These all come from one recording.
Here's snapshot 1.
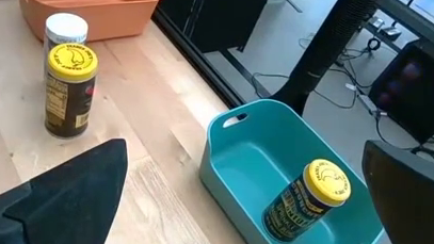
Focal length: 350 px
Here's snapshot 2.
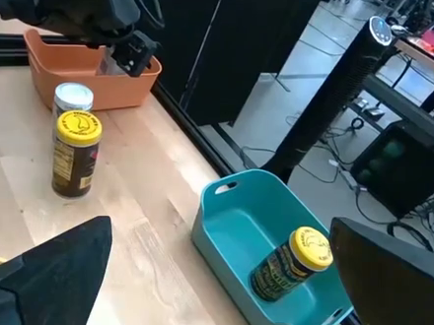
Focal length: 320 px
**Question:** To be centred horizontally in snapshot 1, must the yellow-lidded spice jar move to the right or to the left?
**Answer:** left

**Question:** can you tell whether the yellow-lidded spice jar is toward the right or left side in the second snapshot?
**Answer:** left

